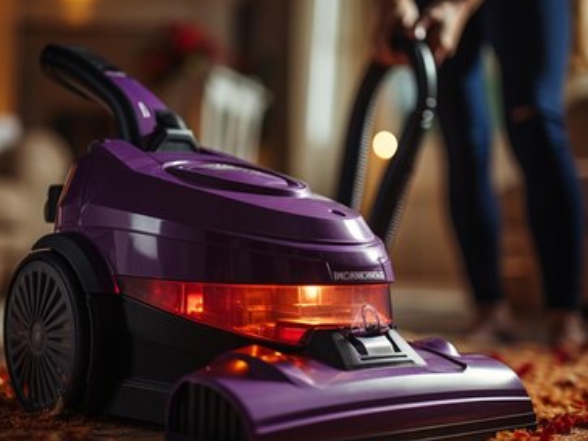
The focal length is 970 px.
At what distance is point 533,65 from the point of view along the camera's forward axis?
167 centimetres

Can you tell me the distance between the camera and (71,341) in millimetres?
916

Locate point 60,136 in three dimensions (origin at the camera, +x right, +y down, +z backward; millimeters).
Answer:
(-1244, -448, -5171)

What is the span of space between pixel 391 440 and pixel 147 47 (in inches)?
172

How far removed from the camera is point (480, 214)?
1.86 meters

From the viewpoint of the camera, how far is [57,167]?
350 cm

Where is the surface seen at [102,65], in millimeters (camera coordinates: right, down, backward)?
(-216, -175, -1094)

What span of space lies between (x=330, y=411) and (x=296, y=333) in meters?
0.10

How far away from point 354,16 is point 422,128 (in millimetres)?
4157

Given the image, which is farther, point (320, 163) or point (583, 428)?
point (320, 163)

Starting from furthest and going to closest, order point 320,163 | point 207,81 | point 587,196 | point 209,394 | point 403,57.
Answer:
point 320,163 → point 207,81 → point 587,196 → point 403,57 → point 209,394

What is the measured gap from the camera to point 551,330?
174cm

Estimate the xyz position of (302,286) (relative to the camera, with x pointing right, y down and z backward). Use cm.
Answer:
(1, 6, -86)

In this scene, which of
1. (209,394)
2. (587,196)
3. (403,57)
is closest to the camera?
(209,394)

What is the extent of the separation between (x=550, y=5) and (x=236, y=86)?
2916 mm

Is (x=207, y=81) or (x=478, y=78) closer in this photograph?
(x=478, y=78)

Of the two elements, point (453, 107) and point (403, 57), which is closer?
point (403, 57)

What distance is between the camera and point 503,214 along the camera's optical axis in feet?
9.24

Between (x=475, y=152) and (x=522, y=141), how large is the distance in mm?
151

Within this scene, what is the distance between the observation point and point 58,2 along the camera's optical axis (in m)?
5.13

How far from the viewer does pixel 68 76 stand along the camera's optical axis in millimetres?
1115

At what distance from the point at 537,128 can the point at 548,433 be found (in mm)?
861

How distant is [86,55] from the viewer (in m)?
1.10
